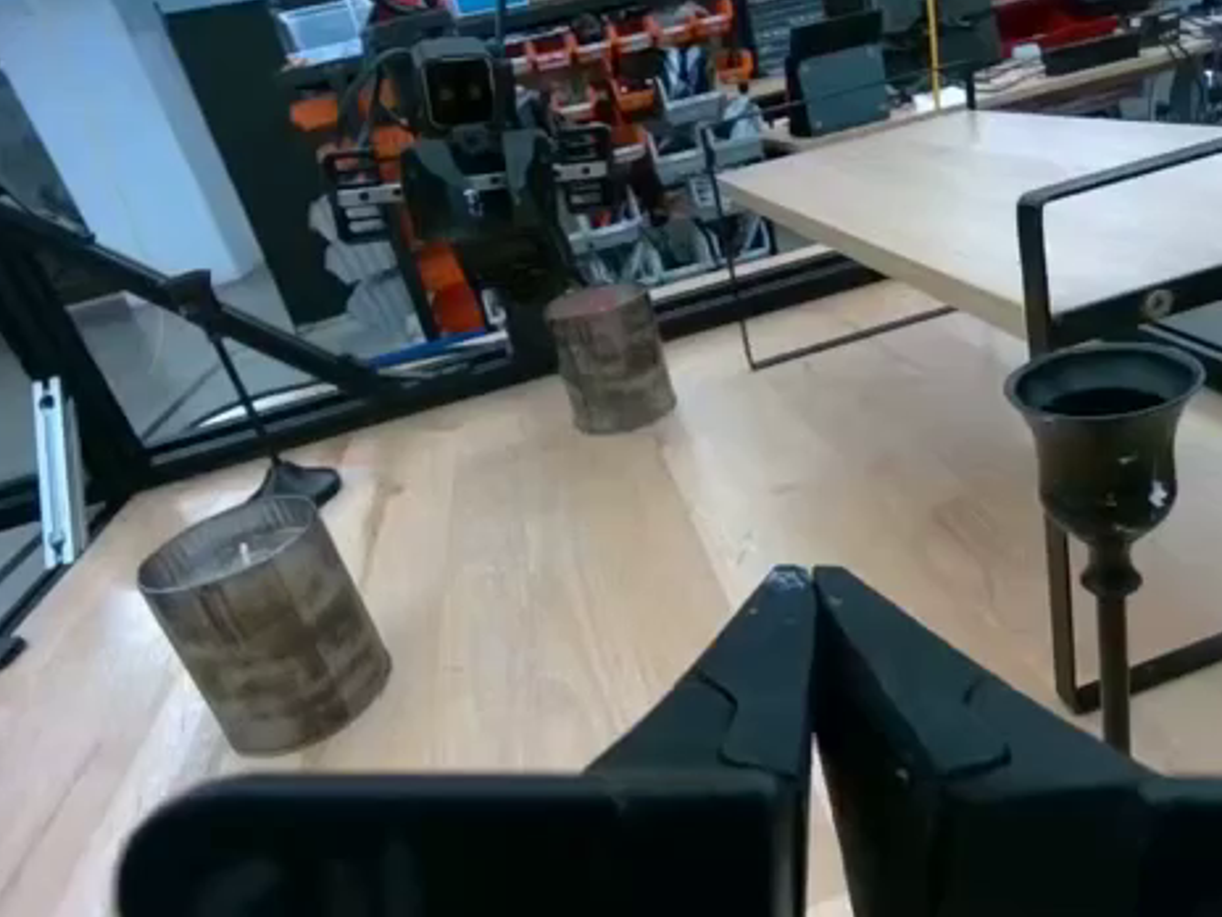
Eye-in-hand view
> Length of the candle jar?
11.3 cm
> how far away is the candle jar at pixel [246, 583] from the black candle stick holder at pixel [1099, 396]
32.8 cm
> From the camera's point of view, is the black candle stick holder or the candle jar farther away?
the candle jar
